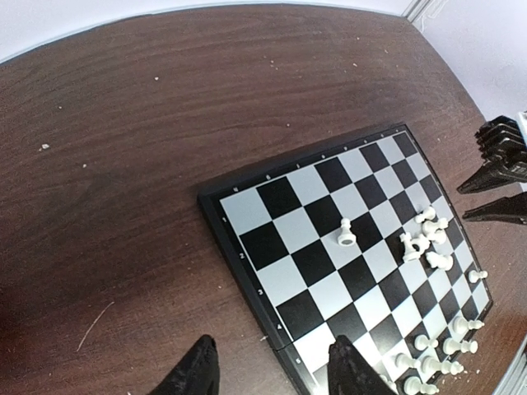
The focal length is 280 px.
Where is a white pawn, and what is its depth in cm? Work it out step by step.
Location: (347, 239)
Edge pixels: (347, 218), (347, 245)
Apparent size = 245 - 218 = 27 px
Real size ~ 2.4 cm
Depth = focal length * real size / apparent size = 280 * 2.4 / 27 = 24.9 cm
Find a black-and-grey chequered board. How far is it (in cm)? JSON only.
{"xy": [314, 290], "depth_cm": 22.0}
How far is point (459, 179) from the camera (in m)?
0.355
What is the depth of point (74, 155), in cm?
21.3
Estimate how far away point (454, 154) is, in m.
0.372
